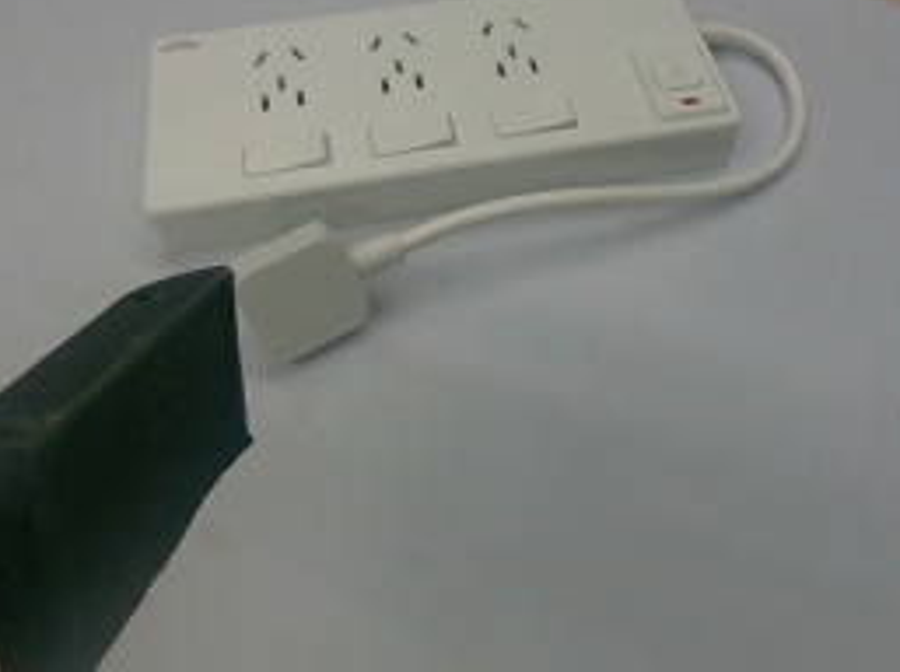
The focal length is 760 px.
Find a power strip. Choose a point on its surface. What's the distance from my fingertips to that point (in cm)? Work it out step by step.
Where the fingertips would meet: at (566, 295), depth ≈ 11.2 cm
Power strip: at (351, 120), depth ≈ 27.3 cm
Ahead = object depth − fingertip depth = 27.3 − 11.2 = 16.1 cm
Right of the fingertips ≈ -6.4 cm
Down from the fingertips ≈ -5.3 cm
Distance = √(ahead² + right² + down²) = √(16.1² + (-6.4)² + (-5.3)²) = 18.1 cm
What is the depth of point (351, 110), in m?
0.28
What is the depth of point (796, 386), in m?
0.25
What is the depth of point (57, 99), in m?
0.31
